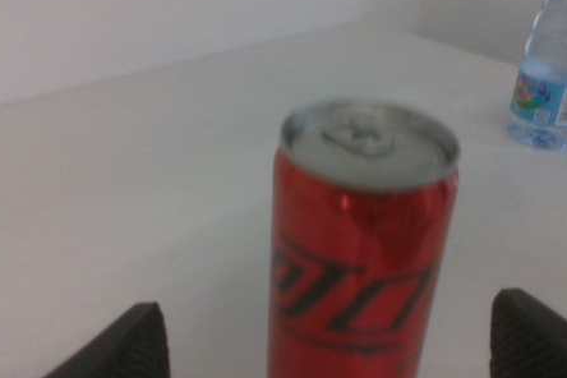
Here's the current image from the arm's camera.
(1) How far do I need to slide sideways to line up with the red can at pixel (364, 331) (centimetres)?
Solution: Right by 1.5 cm
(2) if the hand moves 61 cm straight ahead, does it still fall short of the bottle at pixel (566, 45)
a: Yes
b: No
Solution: b: No
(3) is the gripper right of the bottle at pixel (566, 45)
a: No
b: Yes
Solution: a: No
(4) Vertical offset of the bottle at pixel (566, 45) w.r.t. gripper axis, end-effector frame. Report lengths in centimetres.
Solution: Up by 0.9 cm
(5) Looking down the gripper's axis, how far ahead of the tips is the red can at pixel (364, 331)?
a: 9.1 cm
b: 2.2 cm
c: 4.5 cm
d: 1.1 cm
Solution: a: 9.1 cm
